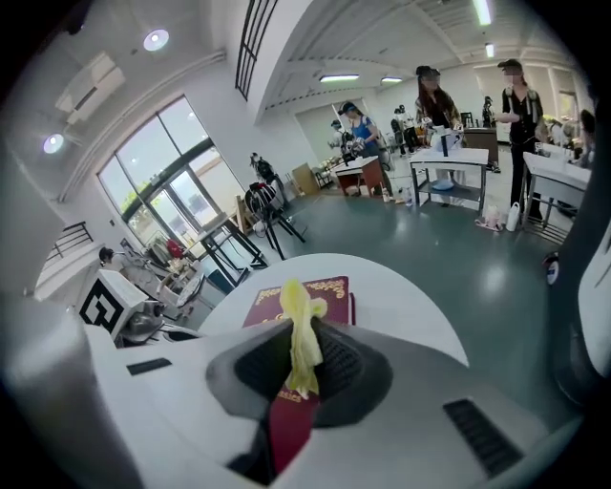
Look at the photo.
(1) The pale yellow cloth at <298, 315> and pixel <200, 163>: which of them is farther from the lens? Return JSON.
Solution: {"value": "pixel <200, 163>"}
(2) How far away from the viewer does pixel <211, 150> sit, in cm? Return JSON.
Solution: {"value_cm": 306}
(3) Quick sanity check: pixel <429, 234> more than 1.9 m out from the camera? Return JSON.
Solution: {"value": false}
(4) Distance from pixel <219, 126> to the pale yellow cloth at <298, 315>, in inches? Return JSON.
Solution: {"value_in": 185}
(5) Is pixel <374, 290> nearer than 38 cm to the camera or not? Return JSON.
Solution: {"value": true}
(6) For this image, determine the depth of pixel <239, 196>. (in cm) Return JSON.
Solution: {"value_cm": 309}
